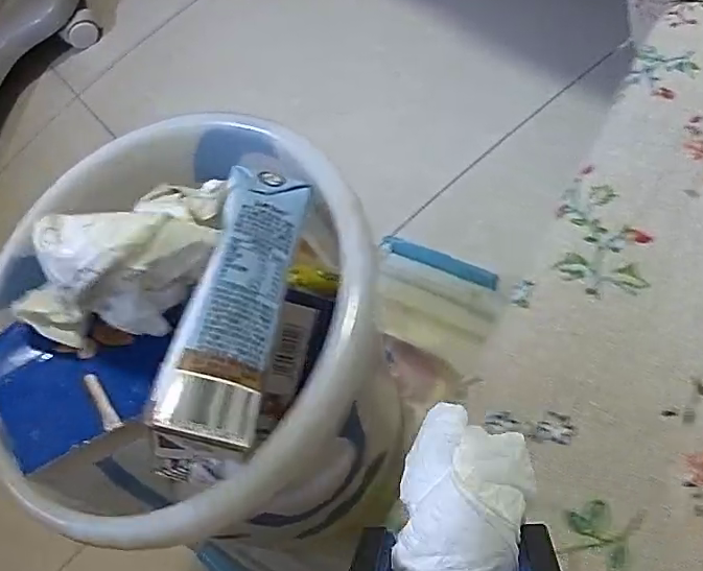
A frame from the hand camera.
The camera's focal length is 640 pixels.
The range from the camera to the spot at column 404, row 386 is 396 mm.
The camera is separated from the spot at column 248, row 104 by 753 mm.
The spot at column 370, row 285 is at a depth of 225 mm.
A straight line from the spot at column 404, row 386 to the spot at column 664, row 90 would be 244 mm long.
